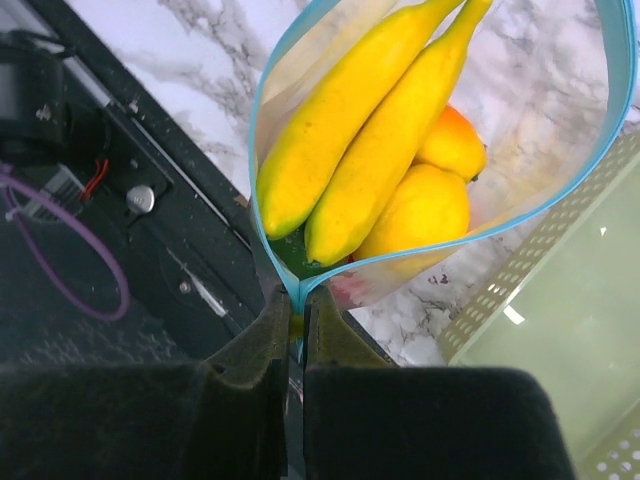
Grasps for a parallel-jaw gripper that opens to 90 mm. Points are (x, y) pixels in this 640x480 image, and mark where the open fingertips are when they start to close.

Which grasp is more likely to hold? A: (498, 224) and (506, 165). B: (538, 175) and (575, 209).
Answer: B

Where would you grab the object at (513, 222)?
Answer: [[515, 181], [577, 229]]

